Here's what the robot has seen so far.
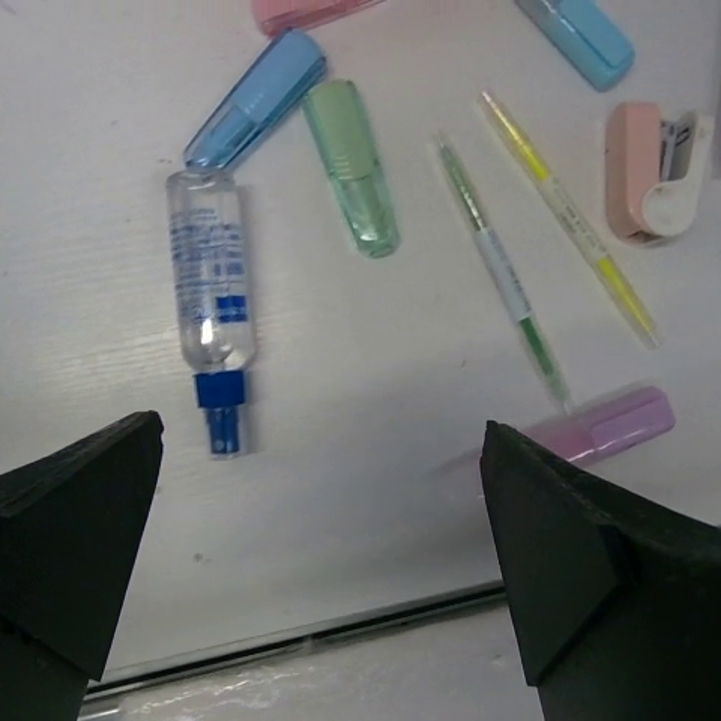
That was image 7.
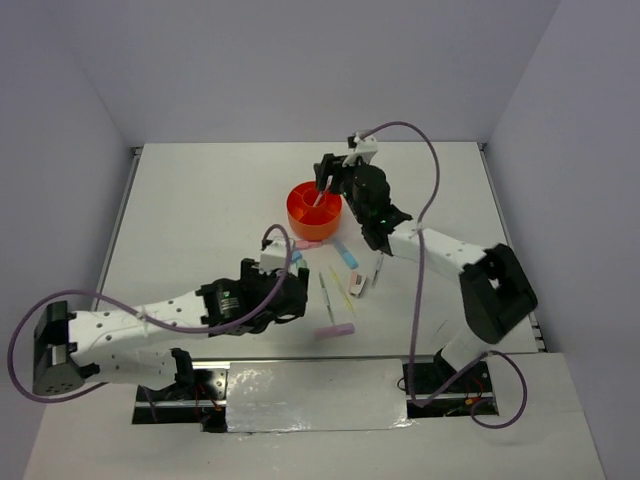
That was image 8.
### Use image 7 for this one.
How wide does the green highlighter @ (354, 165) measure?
Around 0.026 m.

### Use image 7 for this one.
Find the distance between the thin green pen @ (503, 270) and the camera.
Around 0.293 m.

